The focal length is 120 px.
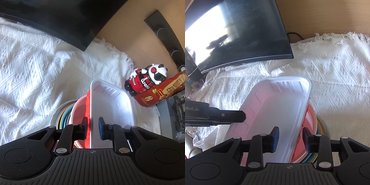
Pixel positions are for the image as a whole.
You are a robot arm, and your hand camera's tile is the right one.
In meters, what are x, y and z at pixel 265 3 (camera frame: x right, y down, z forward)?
(-0.043, -0.271, 0.295)

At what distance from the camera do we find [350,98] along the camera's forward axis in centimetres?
29.8

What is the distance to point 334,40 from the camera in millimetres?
353

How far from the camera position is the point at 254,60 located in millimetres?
504

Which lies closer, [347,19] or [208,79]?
[347,19]

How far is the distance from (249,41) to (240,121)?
36.9 cm

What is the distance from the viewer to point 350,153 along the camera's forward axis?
0.185ft

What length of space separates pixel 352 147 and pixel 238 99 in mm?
437

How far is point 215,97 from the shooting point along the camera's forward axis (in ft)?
1.819

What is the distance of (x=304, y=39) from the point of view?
1.491ft

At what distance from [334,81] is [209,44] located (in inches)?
25.39

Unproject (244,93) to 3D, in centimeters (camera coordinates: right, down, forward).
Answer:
(-12.7, 0.5, 44.8)

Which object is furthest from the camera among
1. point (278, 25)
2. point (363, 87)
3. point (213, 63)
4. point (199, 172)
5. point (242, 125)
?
point (213, 63)

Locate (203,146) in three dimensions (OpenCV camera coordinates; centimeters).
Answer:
(-29.0, 19.5, 36.3)

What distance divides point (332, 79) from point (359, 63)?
4.32 inches

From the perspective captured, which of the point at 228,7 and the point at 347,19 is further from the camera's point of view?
the point at 228,7

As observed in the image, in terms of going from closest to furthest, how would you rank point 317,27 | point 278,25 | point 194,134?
point 278,25 < point 317,27 < point 194,134

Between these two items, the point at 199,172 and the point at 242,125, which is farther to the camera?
the point at 242,125

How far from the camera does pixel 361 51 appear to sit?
31.8cm

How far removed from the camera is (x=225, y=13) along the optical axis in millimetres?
378

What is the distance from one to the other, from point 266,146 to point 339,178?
0.211ft

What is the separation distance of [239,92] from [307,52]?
0.977 ft

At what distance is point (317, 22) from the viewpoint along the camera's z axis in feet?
1.220
